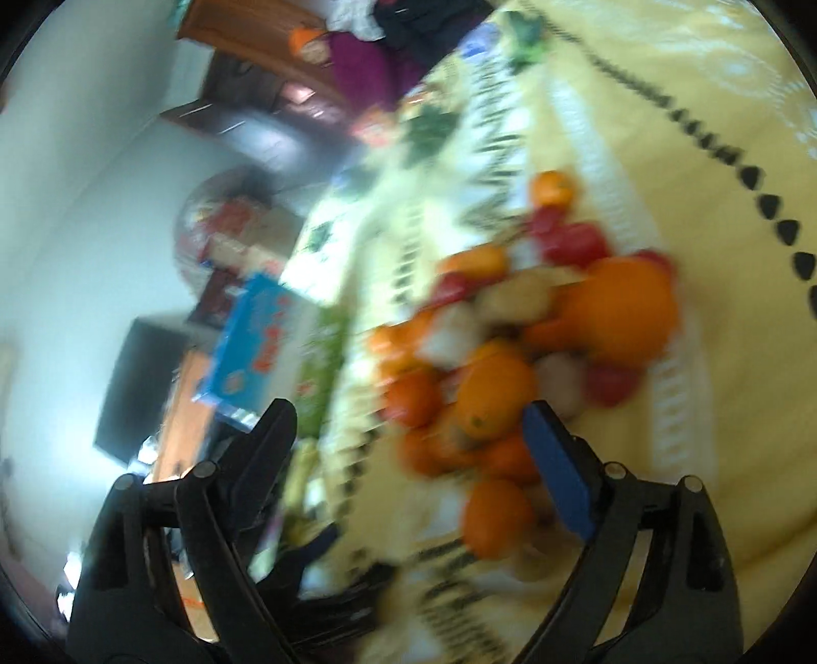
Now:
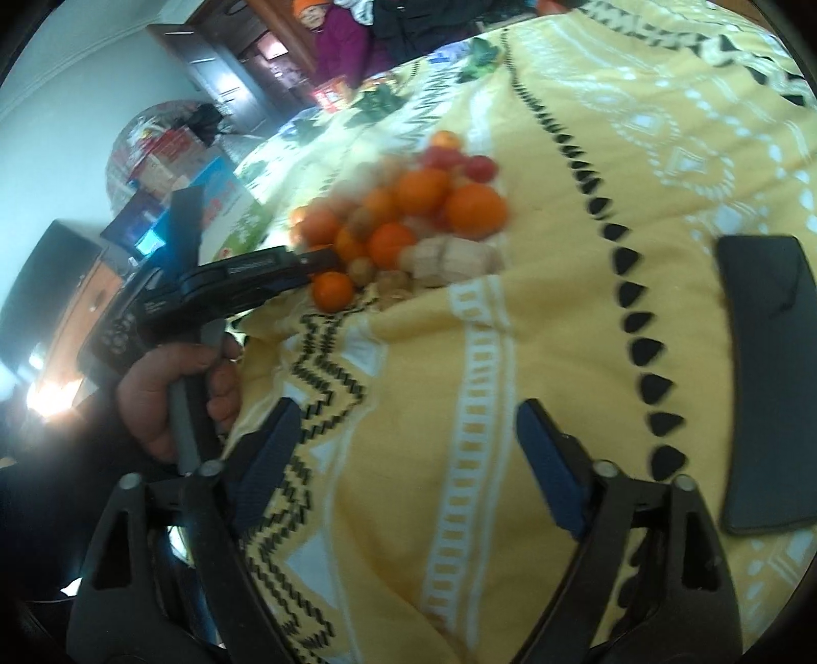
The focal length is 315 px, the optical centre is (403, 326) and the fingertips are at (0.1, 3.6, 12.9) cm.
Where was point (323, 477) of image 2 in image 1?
out of view
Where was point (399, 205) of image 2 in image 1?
[519, 398]
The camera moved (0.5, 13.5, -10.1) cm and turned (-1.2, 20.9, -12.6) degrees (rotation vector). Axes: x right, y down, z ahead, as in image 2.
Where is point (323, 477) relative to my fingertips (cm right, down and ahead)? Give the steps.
Match in image 1: out of view, so can't triangulate
Estimated depth ≈ 14.7 cm
Right of the camera ≈ -4.1 cm
Down from the camera ≈ 7.9 cm
Offset = (right, down, depth) - fingertips = (-4.1, 7.9, 14.7) - (0.1, 3.6, 12.9) = (-4.2, 4.3, 1.8) cm
Between the fingers? no
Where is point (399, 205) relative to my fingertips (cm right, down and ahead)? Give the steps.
Match in image 1: (519, 398)
Lens distortion: small
Without the rotation = (519, 398) rotated by (1.2, -20.9, 12.6) degrees = (383, 397)
Shift in y = 397 - 205 = 192 px
Pixels from centre = 397 - 326 = 71 px
Depth = (focal length · move down - pixels from centre · move ahead) / shift = (315 · 13.5 - 71 · (-10.1)) / 192 = (4252.5 - (-717.1)) / 192 = 4969.6 / 192 = 25.9 cm
Right of the camera ≈ -0.4 cm
Down from the camera ≈ -10.5 cm
Offset = (right, down, depth) - fingertips = (-0.4, -10.5, 25.9) - (0.1, 3.6, 12.9) = (-0.5, -14.1, 13.0) cm
Between the fingers? no
